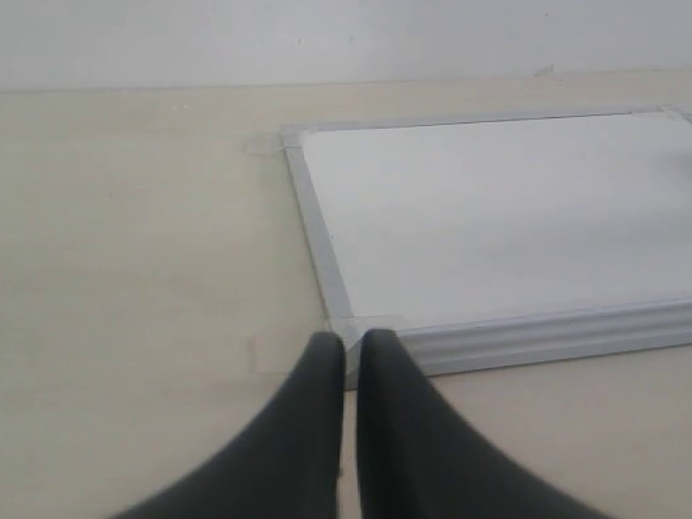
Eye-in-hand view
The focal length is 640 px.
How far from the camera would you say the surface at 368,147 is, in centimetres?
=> 54.2 centimetres
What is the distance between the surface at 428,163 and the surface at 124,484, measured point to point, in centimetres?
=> 33.2 centimetres
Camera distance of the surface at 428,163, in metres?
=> 0.519 metres
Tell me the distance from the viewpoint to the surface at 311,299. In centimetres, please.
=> 39.3 centimetres
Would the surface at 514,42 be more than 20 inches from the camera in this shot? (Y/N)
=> Y
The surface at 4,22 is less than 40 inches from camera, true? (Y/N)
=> Y
